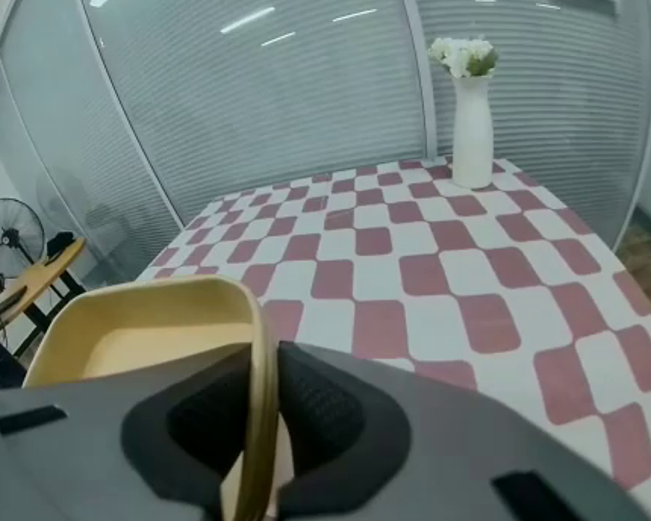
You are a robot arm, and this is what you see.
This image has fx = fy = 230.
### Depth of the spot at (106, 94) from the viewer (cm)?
51.2 cm.

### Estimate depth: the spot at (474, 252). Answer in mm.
342 mm.

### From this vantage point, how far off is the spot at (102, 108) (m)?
0.548 m.

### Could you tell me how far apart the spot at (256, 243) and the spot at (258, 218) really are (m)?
0.118 m.

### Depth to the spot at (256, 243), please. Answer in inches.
19.4 in.

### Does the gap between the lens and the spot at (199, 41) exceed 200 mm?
Yep.

